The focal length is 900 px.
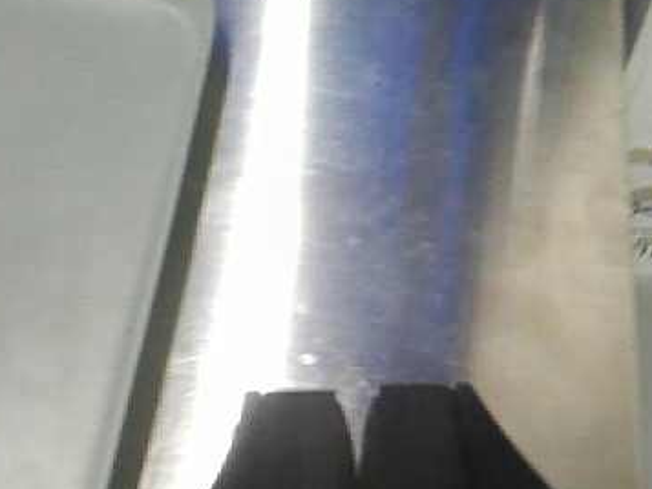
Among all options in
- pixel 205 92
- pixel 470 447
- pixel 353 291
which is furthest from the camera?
pixel 205 92

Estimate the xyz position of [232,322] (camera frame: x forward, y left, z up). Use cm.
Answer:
(27.1, 2.8, -2.3)

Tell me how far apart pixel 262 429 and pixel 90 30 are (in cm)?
24.1

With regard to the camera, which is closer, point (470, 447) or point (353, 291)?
point (470, 447)

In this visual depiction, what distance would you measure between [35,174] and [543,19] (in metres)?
0.184

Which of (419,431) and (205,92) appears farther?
(205,92)

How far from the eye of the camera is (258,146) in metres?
0.300

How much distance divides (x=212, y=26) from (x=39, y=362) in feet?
0.393

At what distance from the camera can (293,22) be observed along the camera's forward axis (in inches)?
12.79

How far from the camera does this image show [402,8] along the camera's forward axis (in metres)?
0.328

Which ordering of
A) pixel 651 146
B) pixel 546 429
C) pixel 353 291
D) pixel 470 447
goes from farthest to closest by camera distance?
pixel 651 146
pixel 353 291
pixel 546 429
pixel 470 447

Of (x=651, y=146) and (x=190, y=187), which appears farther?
(x=651, y=146)

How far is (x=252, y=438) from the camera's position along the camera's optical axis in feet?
0.346

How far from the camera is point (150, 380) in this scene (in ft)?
0.861

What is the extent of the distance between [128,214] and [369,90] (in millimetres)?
92

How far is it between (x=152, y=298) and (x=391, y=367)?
0.071 m

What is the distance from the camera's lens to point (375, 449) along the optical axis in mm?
102

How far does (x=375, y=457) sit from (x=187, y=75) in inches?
8.83

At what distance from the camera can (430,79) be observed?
0.312 metres

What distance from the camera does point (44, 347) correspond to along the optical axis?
0.859ft

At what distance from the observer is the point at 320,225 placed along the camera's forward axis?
286 mm

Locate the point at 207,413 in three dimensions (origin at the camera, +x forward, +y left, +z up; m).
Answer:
(0.259, 0.033, -0.048)

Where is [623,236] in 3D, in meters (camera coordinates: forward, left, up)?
(0.282, -0.093, 0.003)
